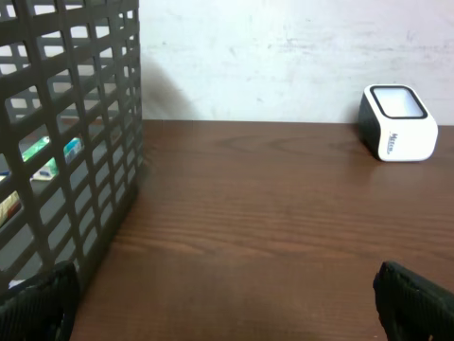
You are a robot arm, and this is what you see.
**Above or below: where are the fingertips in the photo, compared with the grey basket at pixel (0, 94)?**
below

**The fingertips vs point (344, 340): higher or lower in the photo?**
higher

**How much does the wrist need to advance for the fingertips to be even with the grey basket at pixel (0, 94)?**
7 cm

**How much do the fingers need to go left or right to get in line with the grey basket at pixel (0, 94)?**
left by 11 cm

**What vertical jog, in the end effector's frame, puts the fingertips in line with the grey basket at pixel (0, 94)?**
up by 4 cm

